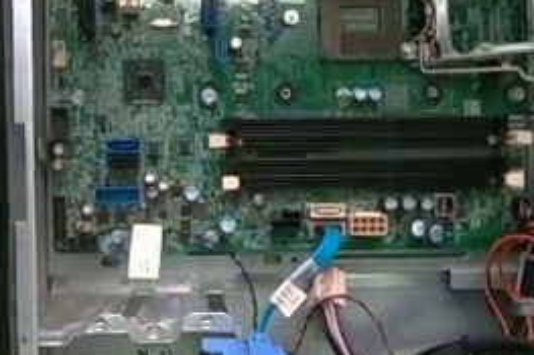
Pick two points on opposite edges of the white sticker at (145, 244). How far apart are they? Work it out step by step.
Real size ≈ 2.4 cm
Opposite edges: (143, 279), (147, 225)
Size in the image = √((147 - 143)² + (279 - 225)²) = 54 px
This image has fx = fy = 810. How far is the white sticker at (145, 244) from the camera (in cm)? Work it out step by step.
Depth = focal length × real size / size in the image = 810 × 2.4 / 54 = 36.0 cm
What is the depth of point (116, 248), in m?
0.404
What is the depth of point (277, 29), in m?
0.406
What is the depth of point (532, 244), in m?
0.398
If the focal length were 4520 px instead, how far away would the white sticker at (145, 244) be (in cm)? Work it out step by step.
Depth = focal length × real size / size in the image = 4520 × 2.4 / 54 = 200.9 cm
